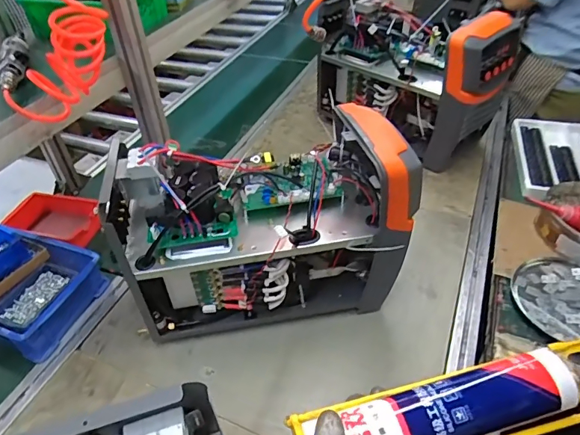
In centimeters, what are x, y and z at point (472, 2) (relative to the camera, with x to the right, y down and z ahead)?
(61.2, -72.3, 150.0)

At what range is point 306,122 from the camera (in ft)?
4.412

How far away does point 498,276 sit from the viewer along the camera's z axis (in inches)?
33.52

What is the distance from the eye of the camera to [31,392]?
0.709 m

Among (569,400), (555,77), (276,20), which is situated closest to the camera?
(569,400)

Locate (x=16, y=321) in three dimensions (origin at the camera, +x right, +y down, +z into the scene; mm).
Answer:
(-490, 187, 743)

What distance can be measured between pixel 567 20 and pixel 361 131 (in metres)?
1.028

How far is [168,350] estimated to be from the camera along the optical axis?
0.759 m

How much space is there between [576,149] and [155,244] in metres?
1.123

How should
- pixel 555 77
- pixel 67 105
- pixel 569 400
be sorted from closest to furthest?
pixel 569 400
pixel 67 105
pixel 555 77

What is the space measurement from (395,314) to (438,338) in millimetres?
81

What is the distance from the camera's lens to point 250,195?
2.351 feet

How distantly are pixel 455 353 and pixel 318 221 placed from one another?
33.7 cm

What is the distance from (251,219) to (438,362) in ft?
1.344

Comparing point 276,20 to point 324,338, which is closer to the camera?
point 324,338

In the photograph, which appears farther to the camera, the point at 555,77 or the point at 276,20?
the point at 276,20

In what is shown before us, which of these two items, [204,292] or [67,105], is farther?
[204,292]

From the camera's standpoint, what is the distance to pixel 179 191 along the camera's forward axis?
2.106ft

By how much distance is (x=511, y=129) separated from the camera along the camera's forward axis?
125.4cm

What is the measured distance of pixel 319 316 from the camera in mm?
800

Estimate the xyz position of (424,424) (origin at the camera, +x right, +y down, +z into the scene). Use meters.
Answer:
(0.104, 0.162, 0.346)

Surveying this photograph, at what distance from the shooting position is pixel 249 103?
1.615m

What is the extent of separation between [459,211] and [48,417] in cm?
92.0
